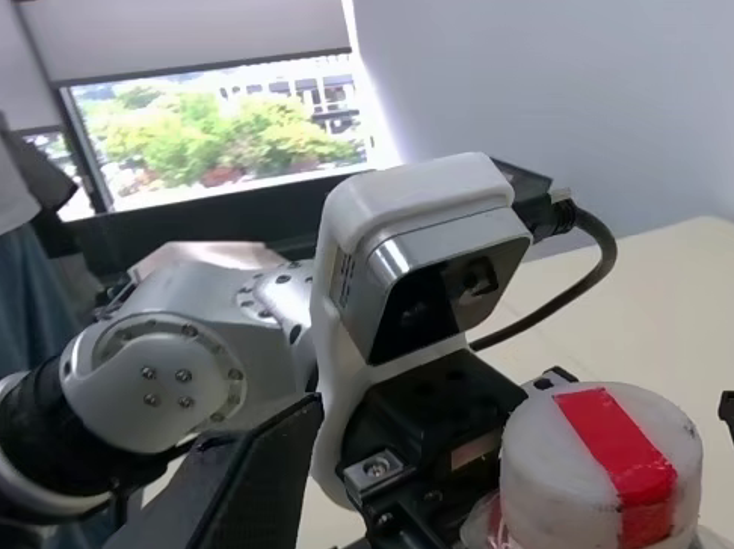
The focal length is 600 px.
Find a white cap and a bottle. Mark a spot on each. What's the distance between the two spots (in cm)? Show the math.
White cap: pixel (601, 457), depth ≈ 9.5 cm
Bottle: pixel (588, 540), depth ≈ 9.4 cm
Difference in the image plane ≈ 1.3 cm
Depth difference = 9.5 − 9.4 = 0.1 cm
Total distance = √(difference in the image plane² + depth difference²) = √(1.3² + 0.1²) = 1.3 cm
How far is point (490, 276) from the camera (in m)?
0.145
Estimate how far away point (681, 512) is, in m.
0.094
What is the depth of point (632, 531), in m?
0.092
